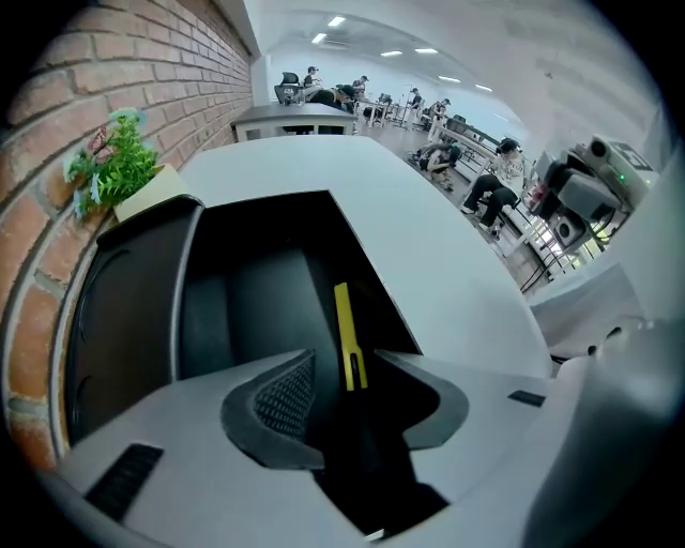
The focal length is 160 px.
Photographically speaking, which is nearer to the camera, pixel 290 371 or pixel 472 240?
pixel 290 371

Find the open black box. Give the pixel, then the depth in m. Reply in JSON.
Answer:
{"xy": [252, 304], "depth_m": 0.142}

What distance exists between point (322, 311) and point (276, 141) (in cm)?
54.5

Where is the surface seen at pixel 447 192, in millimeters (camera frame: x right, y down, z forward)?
(1566, -1171, 2048)

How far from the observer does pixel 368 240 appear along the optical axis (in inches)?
8.09

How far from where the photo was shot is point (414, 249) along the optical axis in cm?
20.5

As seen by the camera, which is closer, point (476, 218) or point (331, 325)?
point (331, 325)

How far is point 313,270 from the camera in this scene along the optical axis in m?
0.171

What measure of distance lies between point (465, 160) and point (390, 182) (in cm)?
402.4

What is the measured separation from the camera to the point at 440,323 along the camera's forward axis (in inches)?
5.93

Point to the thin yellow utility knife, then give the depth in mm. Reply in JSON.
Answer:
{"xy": [346, 328], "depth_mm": 134}

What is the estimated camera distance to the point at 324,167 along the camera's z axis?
1.038 feet

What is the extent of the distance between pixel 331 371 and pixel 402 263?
14.1 cm

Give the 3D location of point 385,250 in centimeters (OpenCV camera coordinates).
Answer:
(5.3, -2.4, 19.8)

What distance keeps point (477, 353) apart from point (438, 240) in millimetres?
162

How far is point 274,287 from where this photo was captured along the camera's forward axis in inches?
6.10

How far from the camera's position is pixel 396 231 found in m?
0.221

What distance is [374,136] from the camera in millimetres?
2962

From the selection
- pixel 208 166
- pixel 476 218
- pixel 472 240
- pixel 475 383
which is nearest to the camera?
pixel 475 383
